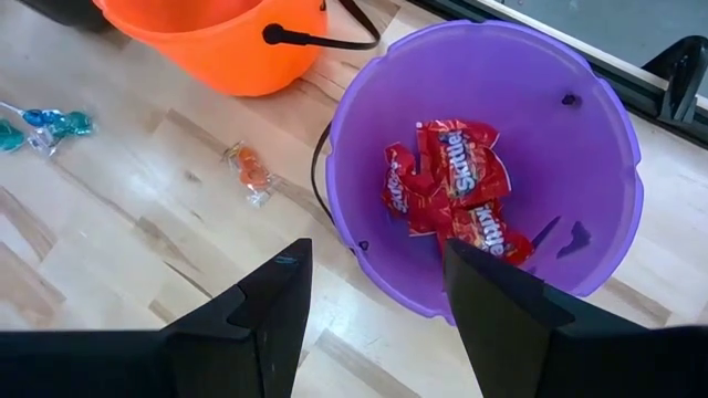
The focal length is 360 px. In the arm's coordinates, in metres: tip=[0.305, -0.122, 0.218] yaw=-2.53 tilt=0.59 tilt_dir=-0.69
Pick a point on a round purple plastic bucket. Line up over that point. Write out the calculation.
Round purple plastic bucket: at (488, 72)
Where the gripper would land: (403, 265)
Gap right in the image: about 0.062 m
Gap up in the image: about 0.130 m
Image right, in the arm's axes = (cos(yaw), sin(yaw)) = (cos(-2.53), sin(-2.53)) = (-0.819, -0.574)
Image up, in the arm's axes = (-sin(yaw), cos(yaw)) = (0.574, -0.819)
Move = gap right * image right + gap up * image up = 0.062 * (-0.819, -0.574) + 0.130 * (0.574, -0.819) = (0.024, -0.142) m
Goal = tip + move = (0.305, -0.122) + (0.024, -0.142) = (0.329, -0.264) m
Distance to move = sqrt(0.024^2 + (-0.142)^2) = 0.144 m
Already lined up (within 0.02 m)? 0.144 >= 0.02, so no
